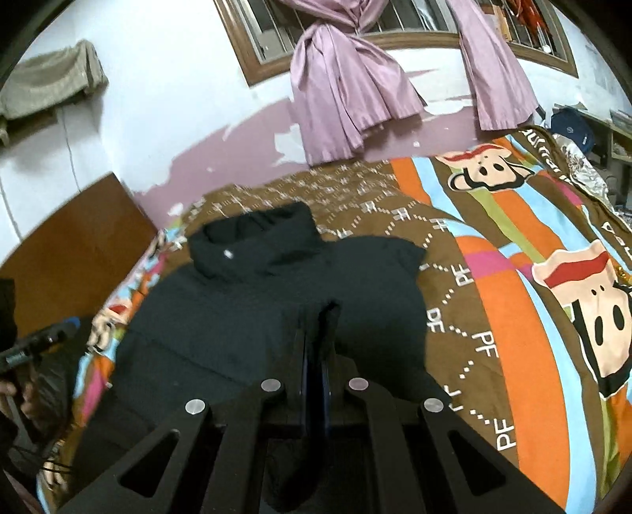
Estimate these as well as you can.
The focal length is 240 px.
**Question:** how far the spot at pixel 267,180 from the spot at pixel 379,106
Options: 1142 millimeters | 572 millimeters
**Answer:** 572 millimeters

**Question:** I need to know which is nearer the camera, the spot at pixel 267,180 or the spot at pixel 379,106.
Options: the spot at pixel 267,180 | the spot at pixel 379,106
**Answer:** the spot at pixel 379,106

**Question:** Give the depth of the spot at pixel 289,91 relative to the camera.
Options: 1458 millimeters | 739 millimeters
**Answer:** 739 millimeters

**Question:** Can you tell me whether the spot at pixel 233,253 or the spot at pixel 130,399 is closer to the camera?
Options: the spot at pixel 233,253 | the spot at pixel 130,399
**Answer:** the spot at pixel 130,399

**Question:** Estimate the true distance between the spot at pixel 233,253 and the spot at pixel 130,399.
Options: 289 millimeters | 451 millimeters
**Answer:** 289 millimeters

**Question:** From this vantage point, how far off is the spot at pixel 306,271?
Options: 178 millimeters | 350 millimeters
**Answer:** 350 millimeters

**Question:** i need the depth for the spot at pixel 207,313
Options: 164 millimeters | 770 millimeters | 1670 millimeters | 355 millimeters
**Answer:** 355 millimeters

